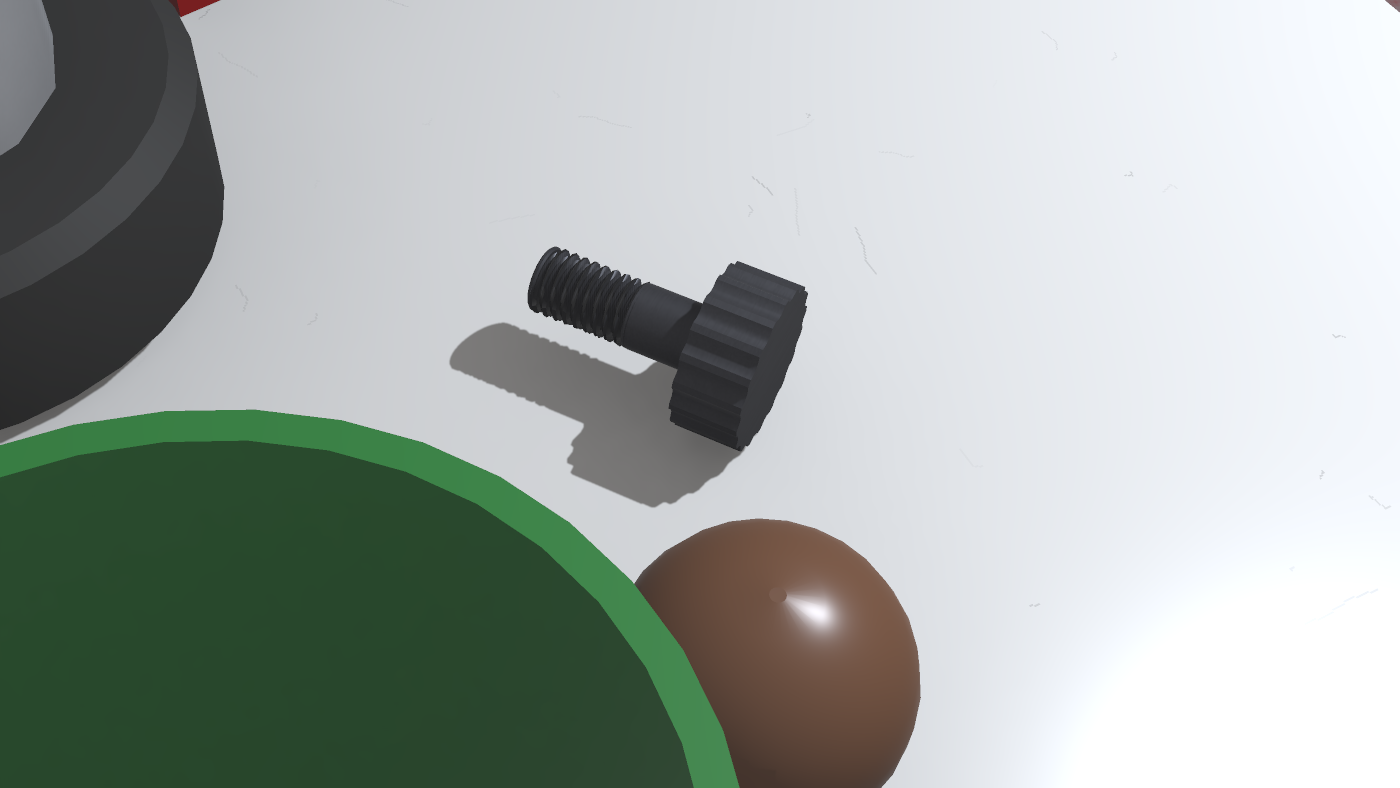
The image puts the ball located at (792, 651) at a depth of 19.2 cm.
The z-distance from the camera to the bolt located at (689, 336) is 24.5 cm.
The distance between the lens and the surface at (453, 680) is 13.6 cm.
